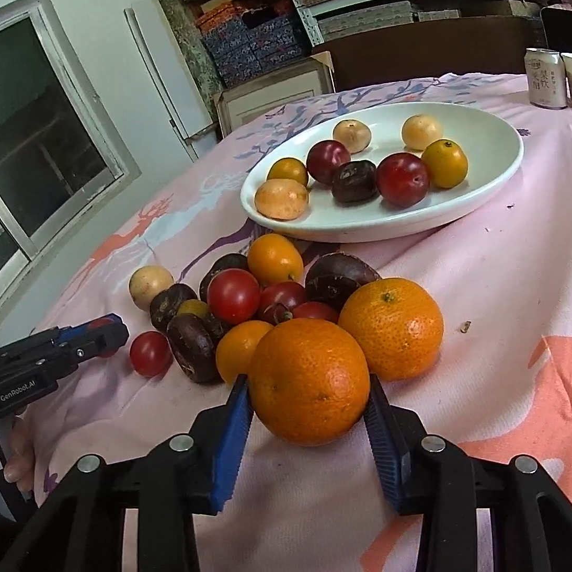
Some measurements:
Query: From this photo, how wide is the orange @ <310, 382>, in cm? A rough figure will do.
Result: roughly 4 centimeters
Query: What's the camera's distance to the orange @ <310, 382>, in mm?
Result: The camera is 95 millimeters from the orange @ <310, 382>.
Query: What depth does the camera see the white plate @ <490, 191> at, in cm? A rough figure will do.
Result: It's roughly 17 centimeters from the lens.
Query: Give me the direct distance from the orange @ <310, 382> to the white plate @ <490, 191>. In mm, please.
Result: My estimate is 160 millimeters.
